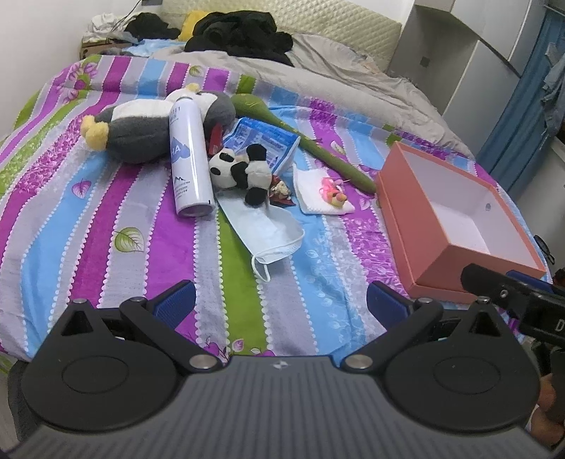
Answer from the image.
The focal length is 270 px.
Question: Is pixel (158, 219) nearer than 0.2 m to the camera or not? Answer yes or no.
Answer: No.

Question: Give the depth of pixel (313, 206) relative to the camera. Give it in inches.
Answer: 17.8 in.

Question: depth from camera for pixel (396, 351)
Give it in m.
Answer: 0.061 m.

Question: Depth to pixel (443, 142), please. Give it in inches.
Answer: 34.4 in.

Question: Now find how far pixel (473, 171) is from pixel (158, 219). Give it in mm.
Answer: 1031 mm.

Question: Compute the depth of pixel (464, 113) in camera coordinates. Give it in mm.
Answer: 1703 mm.

